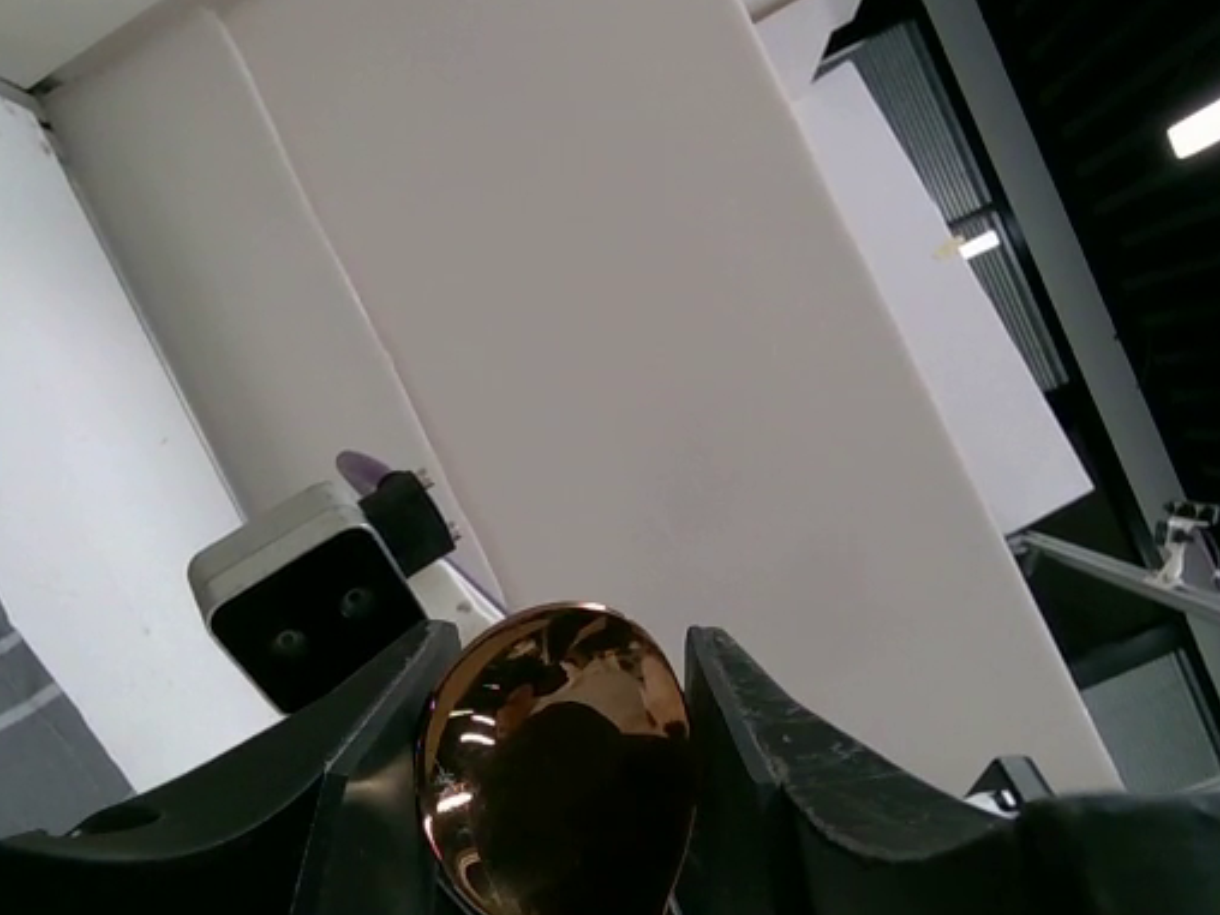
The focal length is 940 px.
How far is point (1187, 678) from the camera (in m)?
3.75
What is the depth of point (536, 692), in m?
0.12
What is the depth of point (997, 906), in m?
0.04
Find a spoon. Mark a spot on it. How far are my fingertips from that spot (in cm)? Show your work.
Where the fingertips would meet: at (568, 639), depth ≈ 14.9 cm
Spoon: at (558, 781), depth ≈ 12.2 cm
Ahead = object depth − fingertip depth = 12.2 − 14.9 = -2.7 cm
Right of the fingertips ≈ 0.0 cm
Down from the fingertips ≈ 1.6 cm
Distance = √(ahead² + right² + down²) = √((-2.7)² + 0.0² + 1.6²) = 3.1 cm
